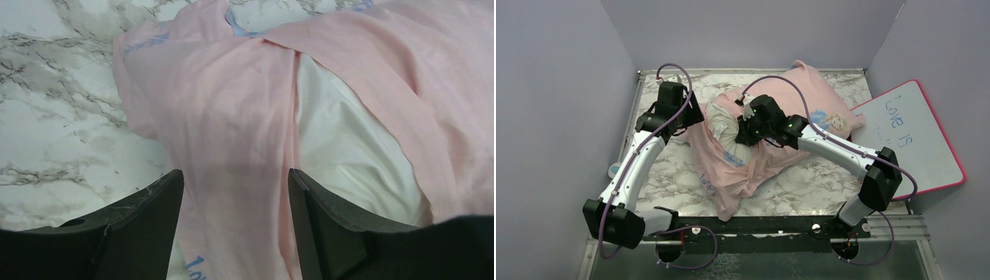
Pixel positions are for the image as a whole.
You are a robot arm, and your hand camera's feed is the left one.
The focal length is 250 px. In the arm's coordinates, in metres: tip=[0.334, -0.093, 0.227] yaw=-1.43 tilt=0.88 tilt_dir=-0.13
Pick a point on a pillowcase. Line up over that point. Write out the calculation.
Pillowcase: pixel (233, 105)
Spot straight below the gripper: (220, 165)
Error right in the picture ≈ 0.006 m
Error up in the picture ≈ 0.046 m
Picture right, in the arm's axes = (cos(yaw), sin(yaw)) = (cos(-1.43), sin(-1.43)) = (0.140, -0.990)
Picture up, in the arm's axes = (-sin(yaw), cos(yaw)) = (0.990, 0.140)
Move = error right × picture right + error up × picture up = 0.006 × (0.140, -0.990) + 0.046 × (0.990, 0.140) = (0.046, 0.001) m
Target = tip + move = (0.334, -0.093) + (0.046, 0.001) = (0.380, -0.092) m
Distance to move = √(0.046² + 0.001²) = 0.046 m
Lined up to begin with (within 0.02 m)? 0.046 ≥ 0.02, so no
